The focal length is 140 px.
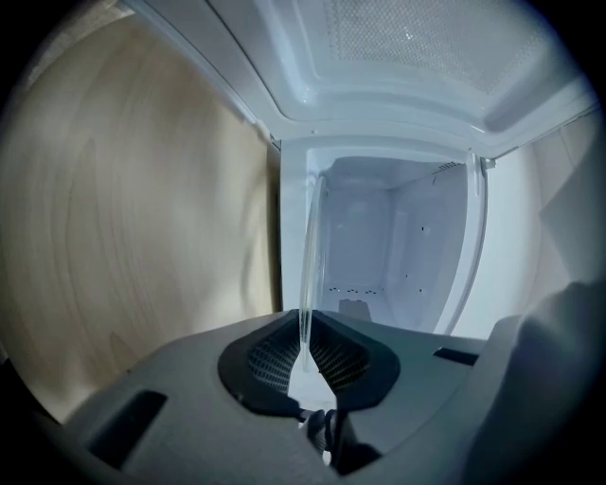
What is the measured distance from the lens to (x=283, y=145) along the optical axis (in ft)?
0.43

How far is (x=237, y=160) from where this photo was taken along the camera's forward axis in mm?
104

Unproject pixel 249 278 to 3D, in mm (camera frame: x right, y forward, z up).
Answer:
(-54, 137, -39)

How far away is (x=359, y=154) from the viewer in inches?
5.33

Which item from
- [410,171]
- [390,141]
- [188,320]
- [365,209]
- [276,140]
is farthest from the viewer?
[365,209]

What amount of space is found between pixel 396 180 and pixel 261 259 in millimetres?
302

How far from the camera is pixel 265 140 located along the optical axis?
13.4 cm

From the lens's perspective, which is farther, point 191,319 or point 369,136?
point 369,136

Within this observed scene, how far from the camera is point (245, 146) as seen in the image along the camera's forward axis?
110mm

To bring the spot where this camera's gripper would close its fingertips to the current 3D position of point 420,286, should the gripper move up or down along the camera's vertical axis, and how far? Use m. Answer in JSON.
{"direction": "down", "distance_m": 0.028}

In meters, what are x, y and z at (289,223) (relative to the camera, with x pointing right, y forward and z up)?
(-0.014, 0.149, 0.018)

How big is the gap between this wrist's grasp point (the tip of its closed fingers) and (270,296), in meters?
0.09

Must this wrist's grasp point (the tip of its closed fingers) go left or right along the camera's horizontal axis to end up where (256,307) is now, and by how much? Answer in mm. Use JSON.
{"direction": "left", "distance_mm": 61}

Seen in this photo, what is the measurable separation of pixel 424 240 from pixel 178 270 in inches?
12.70

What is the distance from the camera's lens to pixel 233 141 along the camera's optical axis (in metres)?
0.10

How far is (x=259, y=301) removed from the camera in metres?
0.16

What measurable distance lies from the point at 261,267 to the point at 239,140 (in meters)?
0.13

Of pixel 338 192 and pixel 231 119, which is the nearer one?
pixel 231 119

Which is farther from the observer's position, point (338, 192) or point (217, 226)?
point (338, 192)

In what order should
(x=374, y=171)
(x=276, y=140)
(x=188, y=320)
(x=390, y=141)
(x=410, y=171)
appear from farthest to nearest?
(x=374, y=171)
(x=410, y=171)
(x=276, y=140)
(x=390, y=141)
(x=188, y=320)

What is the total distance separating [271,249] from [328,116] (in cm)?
15.0

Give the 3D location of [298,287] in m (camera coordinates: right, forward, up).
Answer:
(-0.005, 0.162, -0.055)

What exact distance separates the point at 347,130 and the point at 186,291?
6.69 inches

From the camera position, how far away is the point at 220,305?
0.323ft

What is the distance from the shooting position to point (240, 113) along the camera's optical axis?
0.09m

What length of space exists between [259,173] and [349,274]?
35.6 centimetres

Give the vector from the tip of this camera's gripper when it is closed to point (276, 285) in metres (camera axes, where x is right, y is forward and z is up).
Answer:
(-0.045, 0.088, -0.012)
